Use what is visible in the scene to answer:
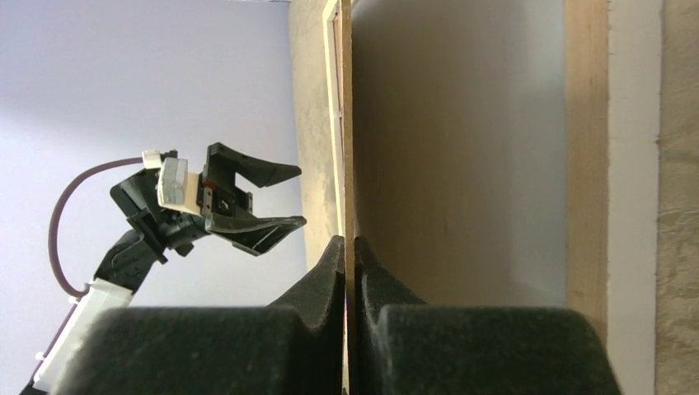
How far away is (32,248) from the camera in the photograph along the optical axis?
734 millimetres

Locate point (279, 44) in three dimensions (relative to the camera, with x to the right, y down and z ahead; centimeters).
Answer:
(-18.0, -37.3, 83.1)

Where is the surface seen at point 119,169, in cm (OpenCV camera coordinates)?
(-51.4, -7.5, 76.8)

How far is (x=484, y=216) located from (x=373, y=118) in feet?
0.585

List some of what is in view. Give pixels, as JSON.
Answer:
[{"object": "thin board", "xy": [347, 123]}]

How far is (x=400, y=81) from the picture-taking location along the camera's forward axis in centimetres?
27.1

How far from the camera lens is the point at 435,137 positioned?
0.230 m

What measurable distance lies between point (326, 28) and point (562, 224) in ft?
1.169

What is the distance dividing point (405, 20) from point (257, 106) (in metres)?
0.644

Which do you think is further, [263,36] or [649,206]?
[263,36]

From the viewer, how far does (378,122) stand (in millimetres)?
325

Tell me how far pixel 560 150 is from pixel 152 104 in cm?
84.1

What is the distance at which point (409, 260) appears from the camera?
28.9cm

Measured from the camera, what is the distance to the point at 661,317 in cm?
10.9

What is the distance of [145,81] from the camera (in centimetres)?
76.0

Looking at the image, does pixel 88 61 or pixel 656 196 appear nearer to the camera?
pixel 656 196

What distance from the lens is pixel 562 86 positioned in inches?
5.31

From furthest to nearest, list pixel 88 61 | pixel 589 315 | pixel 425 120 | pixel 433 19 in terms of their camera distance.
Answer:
pixel 88 61 > pixel 425 120 > pixel 433 19 > pixel 589 315
